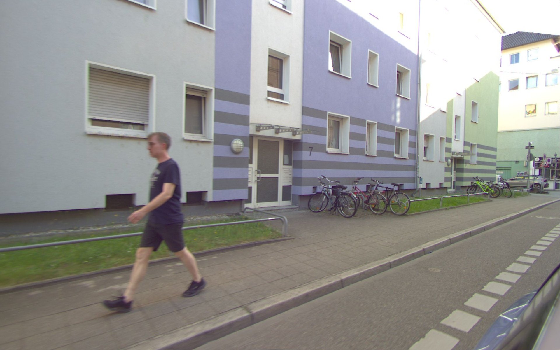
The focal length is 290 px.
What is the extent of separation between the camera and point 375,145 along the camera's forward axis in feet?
40.0

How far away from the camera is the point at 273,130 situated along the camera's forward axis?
872 cm

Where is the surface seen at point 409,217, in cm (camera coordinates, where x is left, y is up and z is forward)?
(-401, -132, 873)

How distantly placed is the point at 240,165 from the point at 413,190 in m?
10.3

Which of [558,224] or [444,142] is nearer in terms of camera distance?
[558,224]

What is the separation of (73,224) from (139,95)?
9.62ft

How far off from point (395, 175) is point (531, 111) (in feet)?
99.6

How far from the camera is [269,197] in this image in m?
9.11

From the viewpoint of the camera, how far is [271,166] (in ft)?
30.0

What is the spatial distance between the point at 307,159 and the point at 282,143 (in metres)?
0.96

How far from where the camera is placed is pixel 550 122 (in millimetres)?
30617

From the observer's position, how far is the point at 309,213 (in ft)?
28.5

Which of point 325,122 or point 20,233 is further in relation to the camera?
point 325,122

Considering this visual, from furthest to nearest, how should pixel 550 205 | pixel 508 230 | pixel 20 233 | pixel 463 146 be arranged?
pixel 463 146, pixel 550 205, pixel 508 230, pixel 20 233

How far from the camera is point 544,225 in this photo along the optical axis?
879 cm

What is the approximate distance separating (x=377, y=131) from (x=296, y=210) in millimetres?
5378

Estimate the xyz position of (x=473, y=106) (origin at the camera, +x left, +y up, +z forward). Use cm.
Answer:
(-1363, 430, 1999)

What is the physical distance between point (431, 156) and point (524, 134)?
25457 mm

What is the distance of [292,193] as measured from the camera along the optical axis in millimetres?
9764

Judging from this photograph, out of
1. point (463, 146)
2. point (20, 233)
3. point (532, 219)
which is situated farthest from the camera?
point (463, 146)

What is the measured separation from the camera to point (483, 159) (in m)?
20.5

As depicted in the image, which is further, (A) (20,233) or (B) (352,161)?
(B) (352,161)

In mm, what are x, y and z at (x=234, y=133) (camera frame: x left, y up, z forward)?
(1127, 978, 7782)
